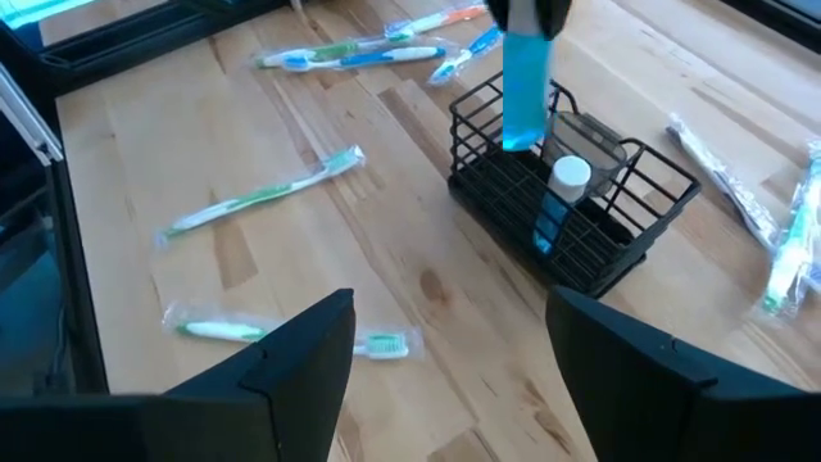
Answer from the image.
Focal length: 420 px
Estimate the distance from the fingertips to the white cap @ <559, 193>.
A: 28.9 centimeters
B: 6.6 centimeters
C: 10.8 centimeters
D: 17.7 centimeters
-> D
